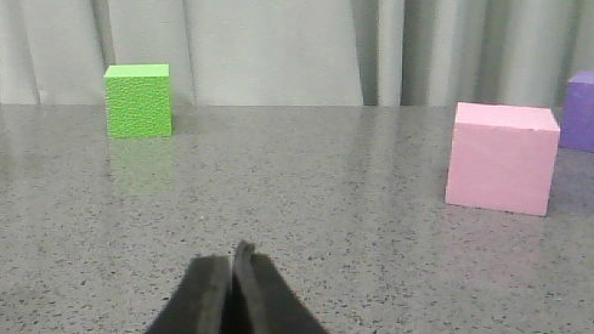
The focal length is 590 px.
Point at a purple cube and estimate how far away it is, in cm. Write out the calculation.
Location: (588, 129)
Endpoints: (588, 72), (588, 151)
Apparent span = 151 − 72 = 79 px
Actual span ≈ 7.2 cm
Depth = focal length × actual span ÷ apparent span = 590 × 7.2 ÷ 79 = 53.8 cm
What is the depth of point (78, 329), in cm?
28.4
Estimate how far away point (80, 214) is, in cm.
41.2
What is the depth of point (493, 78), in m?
0.718
